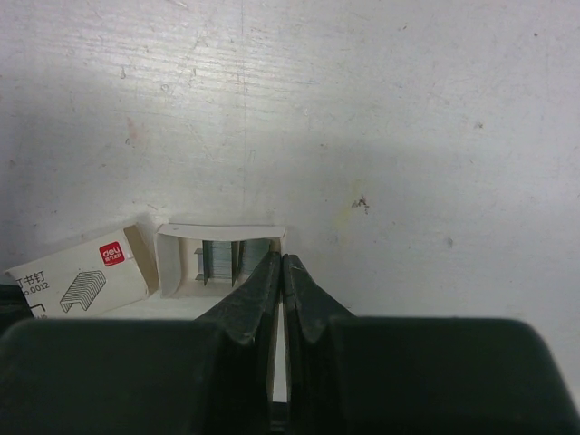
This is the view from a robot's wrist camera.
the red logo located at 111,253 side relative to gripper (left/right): left
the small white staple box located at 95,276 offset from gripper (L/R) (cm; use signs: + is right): -7
